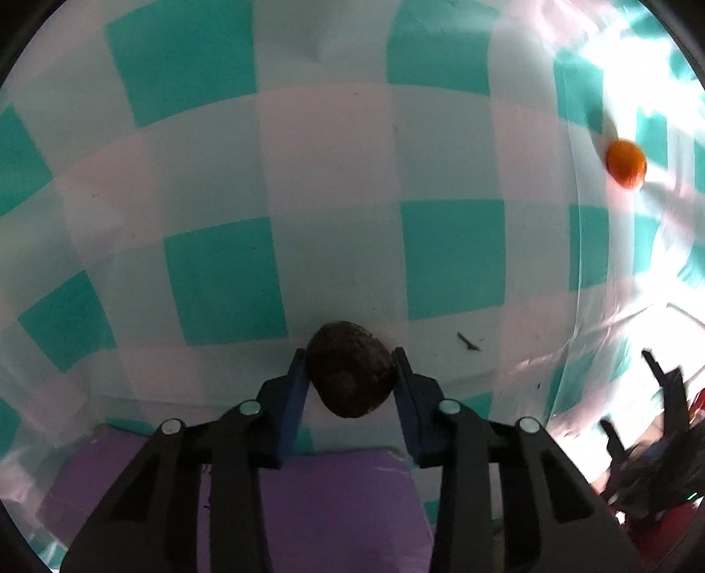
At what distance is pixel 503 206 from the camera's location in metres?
0.10

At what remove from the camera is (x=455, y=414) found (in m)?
0.07

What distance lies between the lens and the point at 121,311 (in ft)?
0.29

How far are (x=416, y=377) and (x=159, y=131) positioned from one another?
13.7cm

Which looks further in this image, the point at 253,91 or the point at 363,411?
the point at 363,411

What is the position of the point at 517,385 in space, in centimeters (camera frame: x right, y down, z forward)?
(9.0, 5.2, 12.1)

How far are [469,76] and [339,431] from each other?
0.17 m

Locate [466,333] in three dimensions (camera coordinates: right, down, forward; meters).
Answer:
(0.049, 0.018, 0.108)

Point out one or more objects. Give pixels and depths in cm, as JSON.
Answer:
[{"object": "checked worktop", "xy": [450, 256], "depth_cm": 9.8}, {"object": "dark fruit", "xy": [350, 368], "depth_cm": 9.6}]

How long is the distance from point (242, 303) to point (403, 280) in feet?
0.20

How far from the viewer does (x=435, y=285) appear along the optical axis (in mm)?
100

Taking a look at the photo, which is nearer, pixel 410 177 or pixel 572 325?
pixel 410 177

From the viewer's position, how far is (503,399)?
122 millimetres

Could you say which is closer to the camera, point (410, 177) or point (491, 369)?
point (410, 177)

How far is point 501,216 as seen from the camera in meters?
0.10

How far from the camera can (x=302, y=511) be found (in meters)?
0.10

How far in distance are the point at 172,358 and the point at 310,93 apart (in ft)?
0.39

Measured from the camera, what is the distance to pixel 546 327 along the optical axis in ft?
0.37
